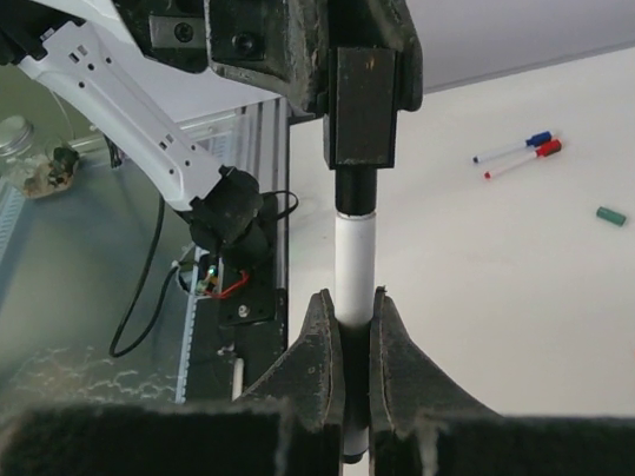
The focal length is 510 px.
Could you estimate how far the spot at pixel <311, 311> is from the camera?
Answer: approximately 0.127 m
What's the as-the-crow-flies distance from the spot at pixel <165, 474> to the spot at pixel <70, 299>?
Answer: approximately 0.780 m
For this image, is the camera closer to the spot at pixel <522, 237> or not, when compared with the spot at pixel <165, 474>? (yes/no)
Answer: no
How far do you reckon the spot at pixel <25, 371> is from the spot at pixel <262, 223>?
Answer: approximately 0.358 m
